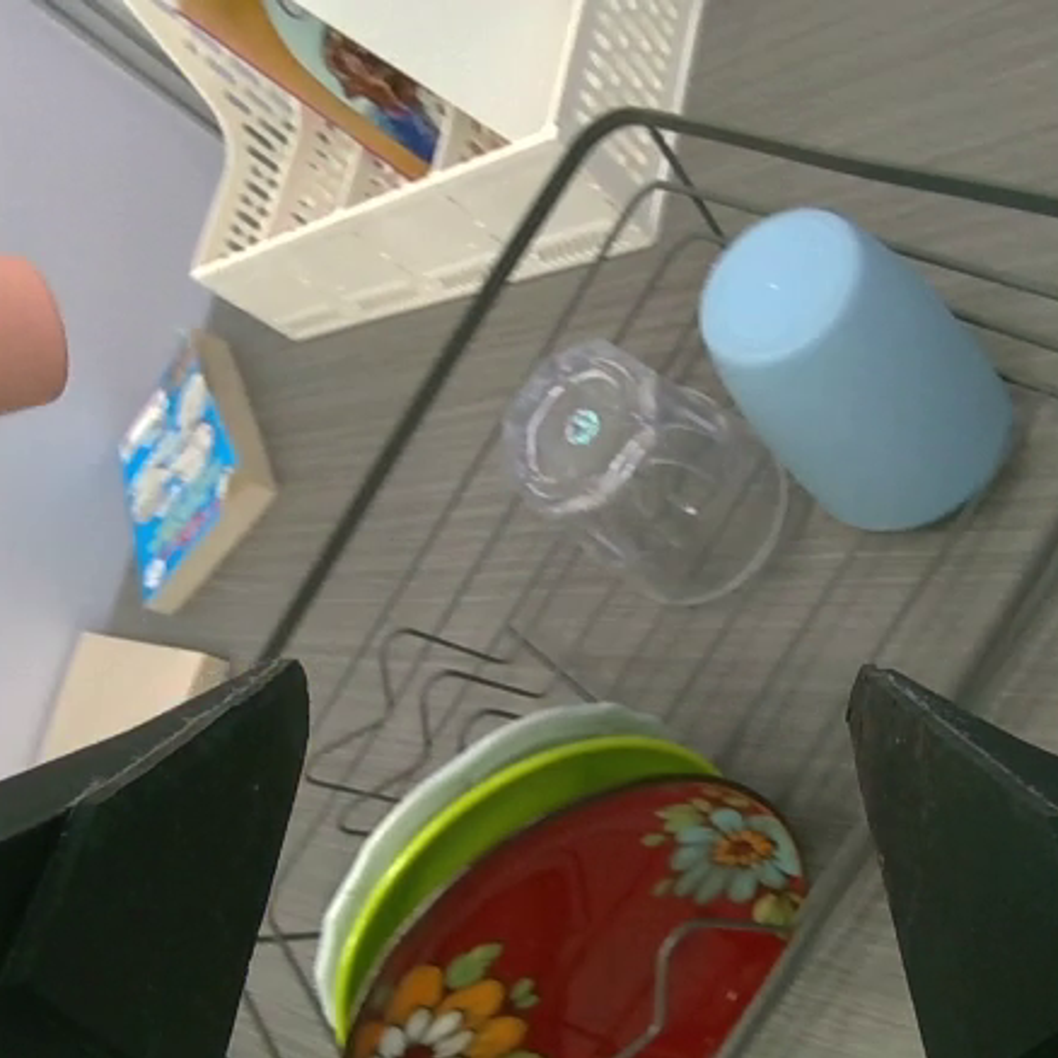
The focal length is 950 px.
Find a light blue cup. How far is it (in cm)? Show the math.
Location: (841, 356)
Opposite edges: (767, 441), (938, 299)
Apparent size = sqrt((938 - 767)**2 + (441 - 299)**2) = 222 px
Real size ~ 6.5 cm
Distance from the camera = focal length * real size / apparent size = 950 * 6.5 / 222 = 27.8 cm
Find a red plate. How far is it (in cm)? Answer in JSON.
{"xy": [503, 1039], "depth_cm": 29.2}
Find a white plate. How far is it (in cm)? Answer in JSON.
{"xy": [542, 730], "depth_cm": 28.9}
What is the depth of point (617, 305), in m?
0.501
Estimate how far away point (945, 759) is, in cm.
11.1
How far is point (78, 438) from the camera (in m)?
0.756
